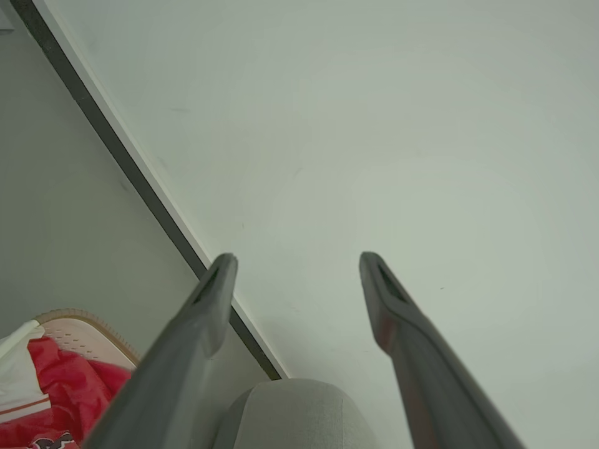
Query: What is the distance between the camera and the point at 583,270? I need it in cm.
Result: I'd say 71.0 cm.
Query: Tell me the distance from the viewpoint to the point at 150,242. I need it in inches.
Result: Somewhere near 28.1 in.
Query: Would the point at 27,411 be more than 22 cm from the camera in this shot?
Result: yes
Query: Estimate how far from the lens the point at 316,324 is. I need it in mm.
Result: Depth: 877 mm.
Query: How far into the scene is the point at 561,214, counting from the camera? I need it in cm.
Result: Depth: 65.2 cm.
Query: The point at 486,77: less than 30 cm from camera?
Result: no
